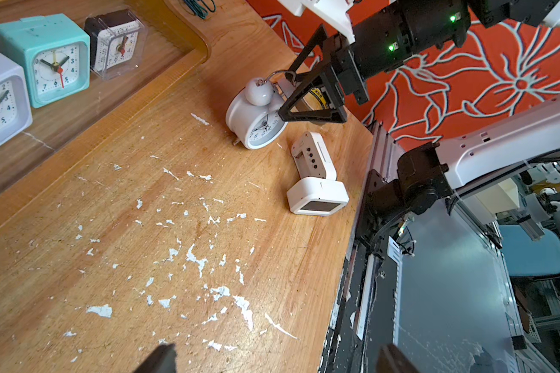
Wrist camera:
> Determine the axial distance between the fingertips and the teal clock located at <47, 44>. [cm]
Around 20.1 centimeters.
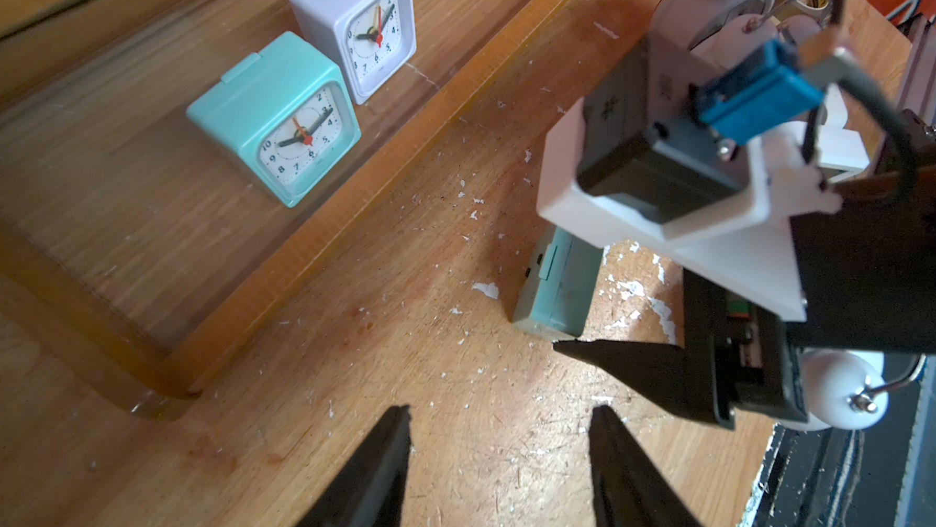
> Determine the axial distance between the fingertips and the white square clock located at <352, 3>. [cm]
Around 14.5 centimeters.
